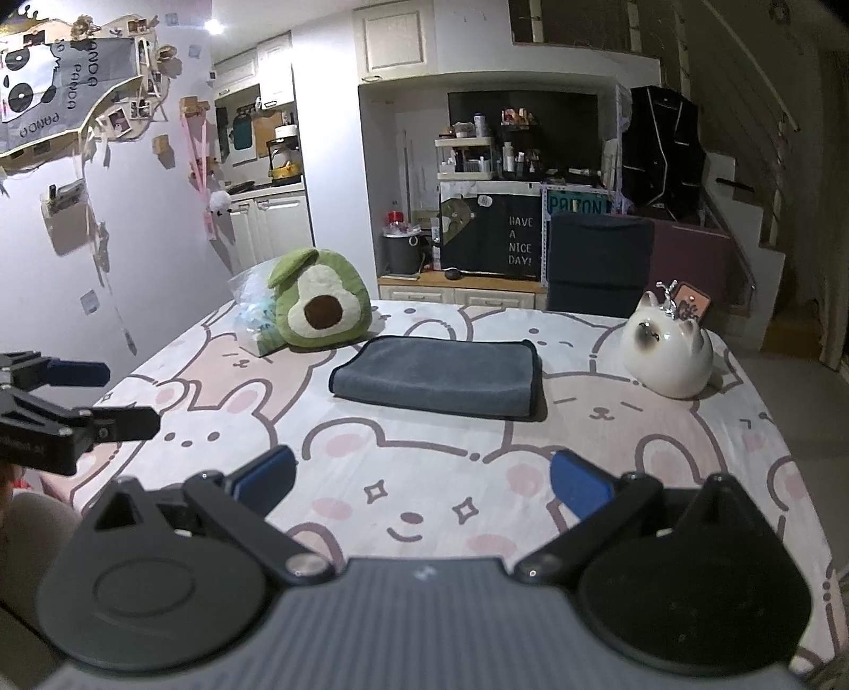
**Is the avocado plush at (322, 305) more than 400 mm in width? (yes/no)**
no

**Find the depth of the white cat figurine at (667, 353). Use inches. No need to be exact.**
20 in from the camera.

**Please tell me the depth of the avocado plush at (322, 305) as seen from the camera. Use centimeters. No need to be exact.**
It's 69 cm away.

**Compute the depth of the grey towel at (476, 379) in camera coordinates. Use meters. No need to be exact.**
Close to 0.57 m.

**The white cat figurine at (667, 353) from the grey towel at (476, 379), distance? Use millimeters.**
approx 292 mm

